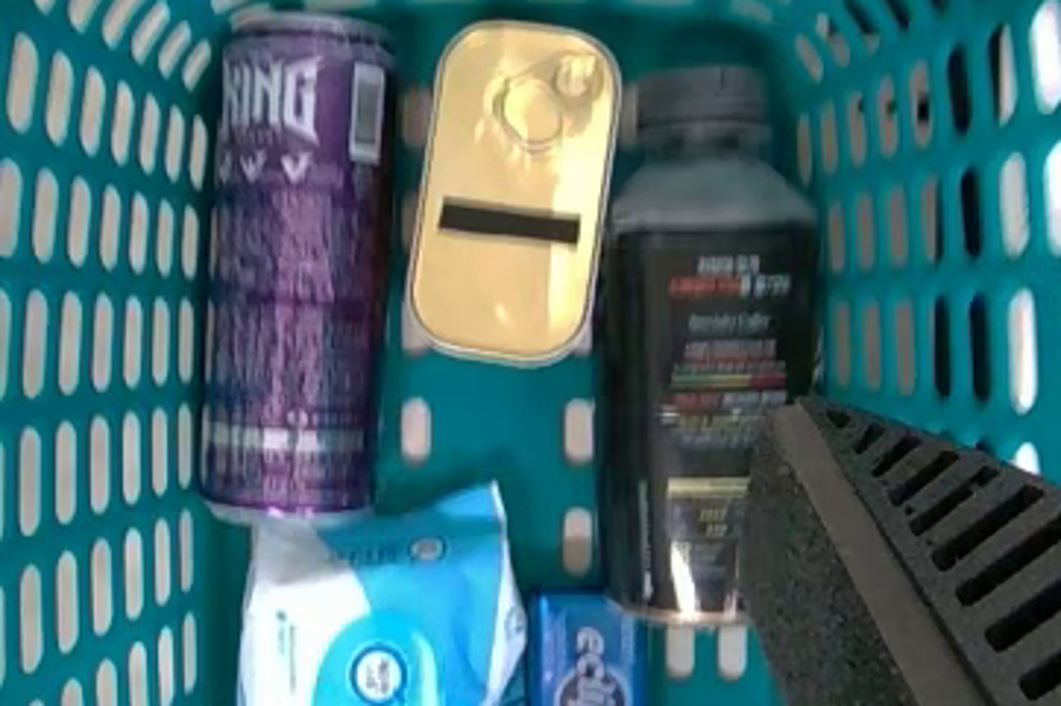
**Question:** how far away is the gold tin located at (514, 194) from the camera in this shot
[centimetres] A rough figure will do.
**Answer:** Close to 35 centimetres.

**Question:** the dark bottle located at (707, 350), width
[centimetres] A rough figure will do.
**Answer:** Roughly 6 centimetres.

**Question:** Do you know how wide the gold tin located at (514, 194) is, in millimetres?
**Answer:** Looks like 57 millimetres.

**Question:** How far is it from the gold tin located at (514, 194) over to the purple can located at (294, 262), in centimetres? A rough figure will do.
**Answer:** 7 centimetres or so.

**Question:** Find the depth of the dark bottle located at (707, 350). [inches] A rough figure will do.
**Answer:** Depth: 13 inches.

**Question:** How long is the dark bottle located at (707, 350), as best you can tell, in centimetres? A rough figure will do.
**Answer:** It measures roughly 17 centimetres.

